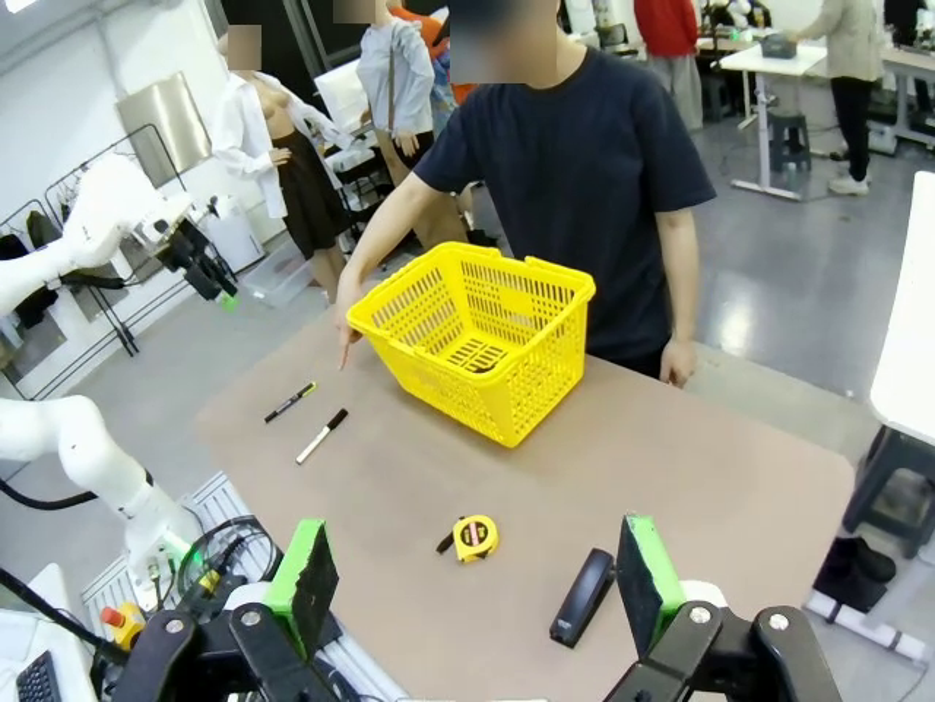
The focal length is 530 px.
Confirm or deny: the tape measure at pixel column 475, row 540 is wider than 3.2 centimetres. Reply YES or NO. YES
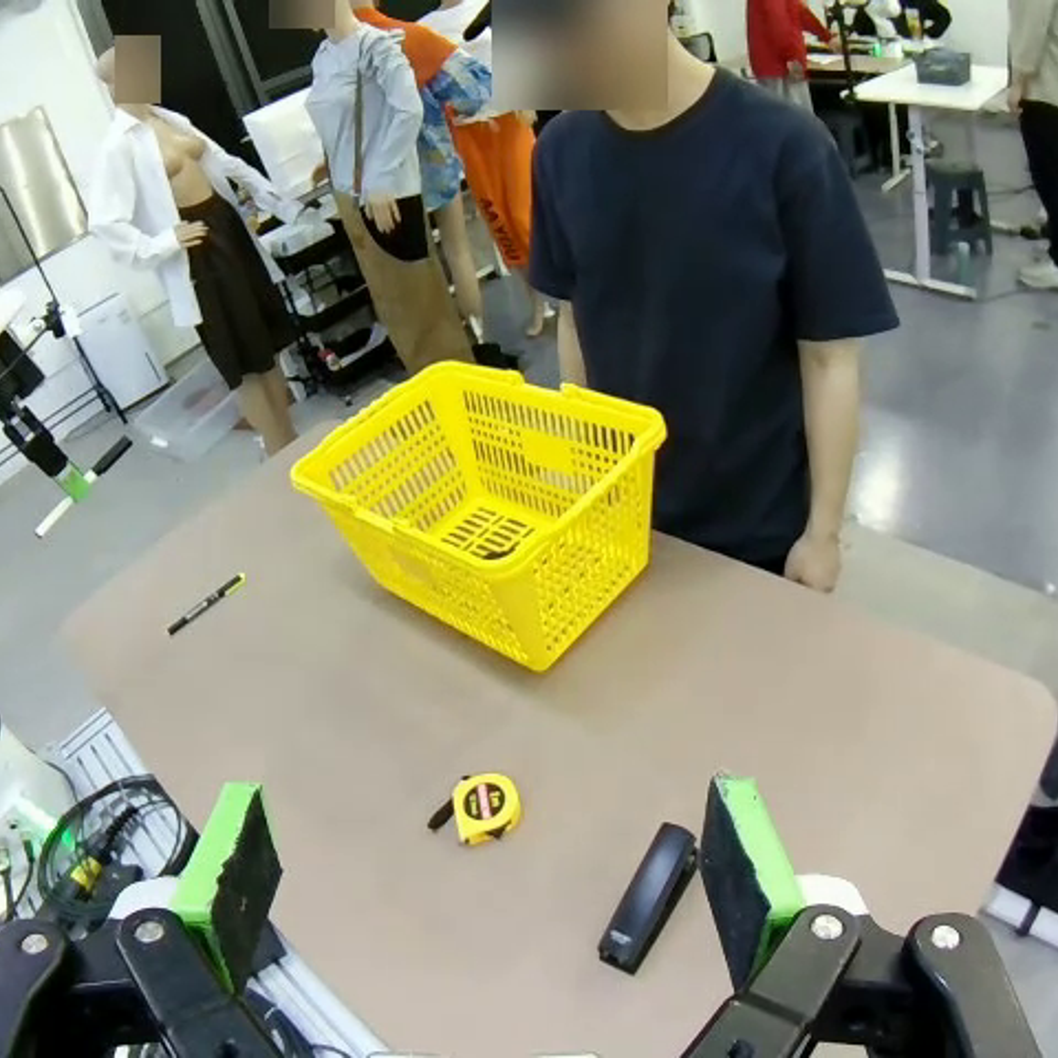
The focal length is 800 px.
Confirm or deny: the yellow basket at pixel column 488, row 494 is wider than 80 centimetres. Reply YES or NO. NO
